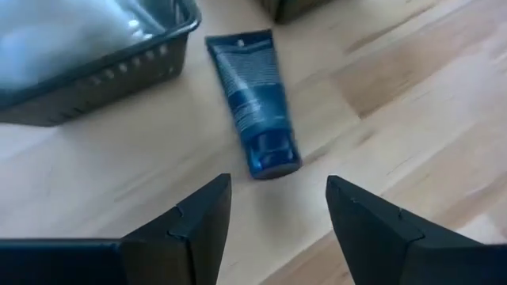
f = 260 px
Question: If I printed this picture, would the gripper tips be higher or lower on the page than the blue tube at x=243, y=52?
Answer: In the picture, the gripper tips appear lower than the blue tube at x=243, y=52.

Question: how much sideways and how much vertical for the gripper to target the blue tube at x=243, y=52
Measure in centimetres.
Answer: About 1.8 centimeters left and 5.5 centimeters up.

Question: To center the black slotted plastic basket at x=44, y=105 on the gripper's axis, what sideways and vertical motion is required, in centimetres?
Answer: Move 10.8 centimeters left and 3.2 centimeters up.

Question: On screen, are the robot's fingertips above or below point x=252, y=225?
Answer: In the picture, the robot's fingertips are above point x=252, y=225.

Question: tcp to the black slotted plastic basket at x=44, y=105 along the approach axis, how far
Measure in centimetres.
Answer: About 2.0 centimeters, forward only.

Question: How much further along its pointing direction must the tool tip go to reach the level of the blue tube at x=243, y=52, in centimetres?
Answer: Around 8.0 centimeters forward.

